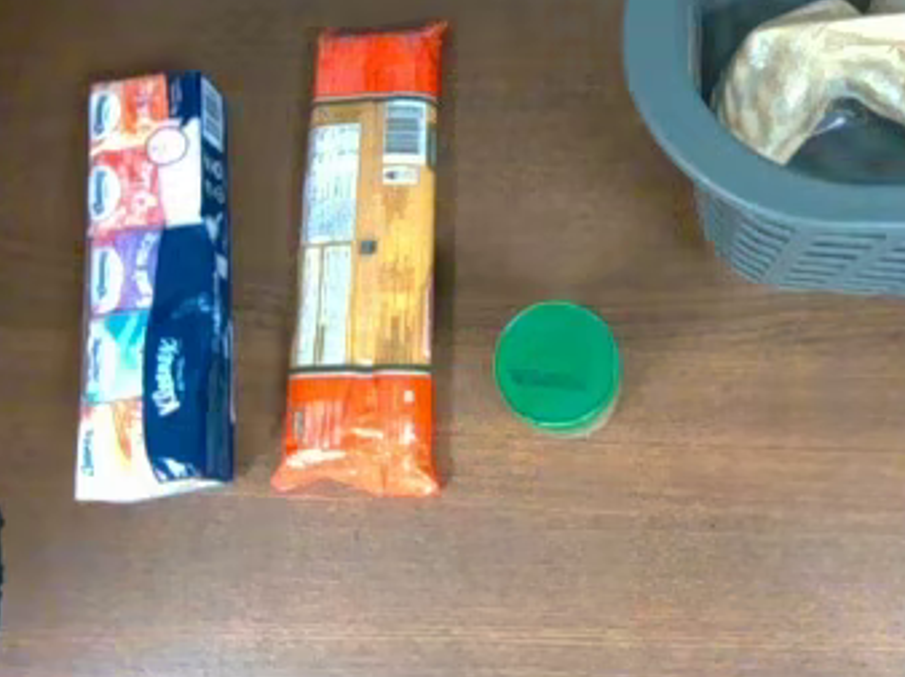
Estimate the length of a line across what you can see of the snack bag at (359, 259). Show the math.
Actual size ~ 29.4 cm
Endpoints: (356, 485), (364, 33)
Apparent size = sqrt((364 - 356)**2 + (485 - 33)**2) = 452 px
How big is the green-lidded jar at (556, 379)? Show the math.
Actual size ~ 6.7 cm
Endpoints: (556, 303), (556, 434)
Apparent size = 434 - 303 = 131 px
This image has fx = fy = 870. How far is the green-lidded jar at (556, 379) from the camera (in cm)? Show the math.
Distance from the camera = focal length * actual size / apparent size = 870 * 6.7 / 131 = 44.5 cm
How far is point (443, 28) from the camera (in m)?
0.600
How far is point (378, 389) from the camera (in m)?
0.512
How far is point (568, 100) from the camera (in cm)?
59.4
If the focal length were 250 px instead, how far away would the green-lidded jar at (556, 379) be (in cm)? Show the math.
Distance from the camera = focal length * actual size / apparent size = 250 * 6.7 / 131 = 12.8 cm
